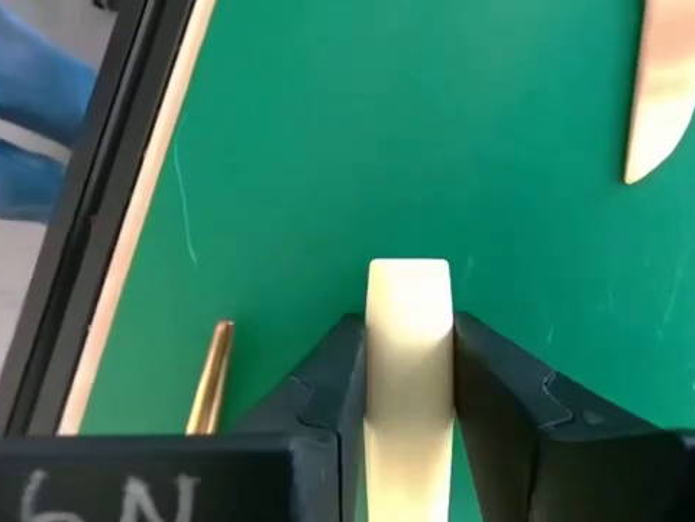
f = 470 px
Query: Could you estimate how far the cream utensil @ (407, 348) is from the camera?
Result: 0.094 m
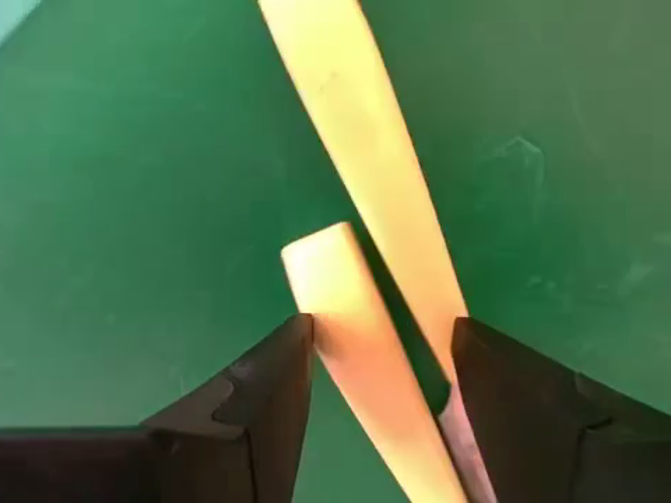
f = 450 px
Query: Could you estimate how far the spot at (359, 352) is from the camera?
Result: 0.099 m
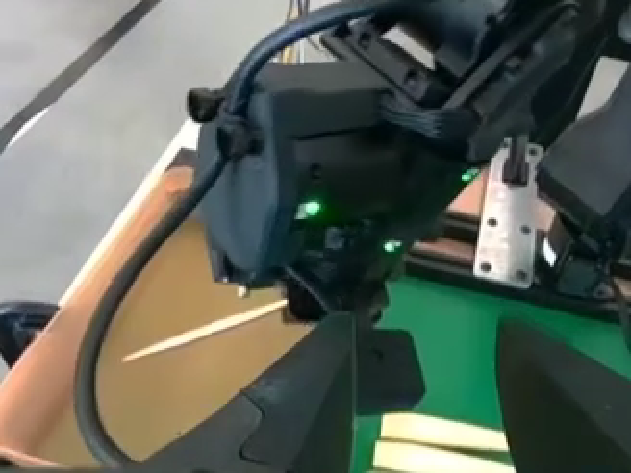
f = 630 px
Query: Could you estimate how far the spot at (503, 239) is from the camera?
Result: 0.537 m
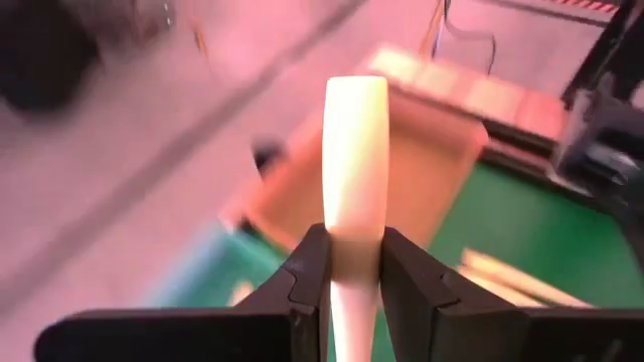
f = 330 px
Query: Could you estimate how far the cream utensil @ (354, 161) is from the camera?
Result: 0.088 m
